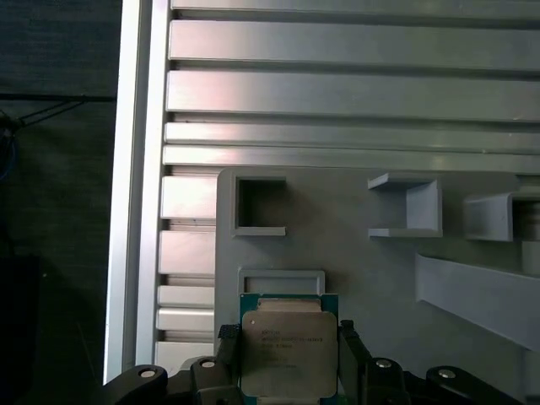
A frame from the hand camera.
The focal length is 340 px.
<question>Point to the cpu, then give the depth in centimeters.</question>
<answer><288, 355>, 14.8cm</answer>
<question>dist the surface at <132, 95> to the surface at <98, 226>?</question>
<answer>97.3cm</answer>
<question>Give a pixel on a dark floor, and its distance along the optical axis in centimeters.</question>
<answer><51, 210>, 109.9cm</answer>
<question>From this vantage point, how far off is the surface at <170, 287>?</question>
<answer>24.2cm</answer>
